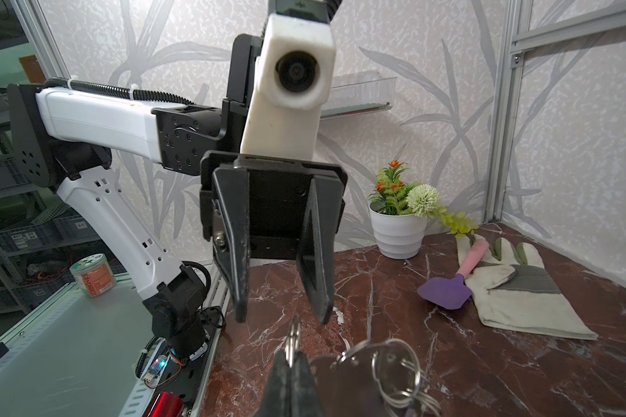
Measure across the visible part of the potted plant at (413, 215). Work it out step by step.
Physical span ≈ 18.4 cm
Opposite edges: (382, 253), (436, 188)
Span in the image = √((436 - 382)² + (253 - 188)²) = 85 px
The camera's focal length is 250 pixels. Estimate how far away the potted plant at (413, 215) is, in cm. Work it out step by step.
Depth = focal length × physical span / span in the image = 250 × 18.4 / 85 = 54.1 cm
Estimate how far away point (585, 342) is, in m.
0.355
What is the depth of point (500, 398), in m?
0.314
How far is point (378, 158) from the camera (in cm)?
67.4
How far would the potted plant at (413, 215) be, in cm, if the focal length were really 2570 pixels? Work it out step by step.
Depth = focal length × physical span / span in the image = 2570 × 18.4 / 85 = 556.3 cm
